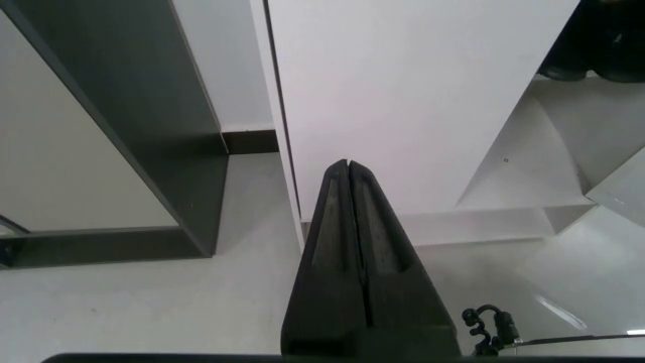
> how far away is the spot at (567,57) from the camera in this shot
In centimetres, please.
Maybe 34.4 centimetres.
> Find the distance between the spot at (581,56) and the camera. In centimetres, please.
The camera is 34.5 centimetres from the spot at (581,56).
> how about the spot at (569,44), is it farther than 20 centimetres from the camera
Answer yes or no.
yes
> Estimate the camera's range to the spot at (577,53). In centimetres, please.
Around 34.7 centimetres.
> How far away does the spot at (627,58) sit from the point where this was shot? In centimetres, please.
The spot at (627,58) sits about 33.7 centimetres away.
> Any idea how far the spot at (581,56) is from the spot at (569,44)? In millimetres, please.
I get 19 millimetres.
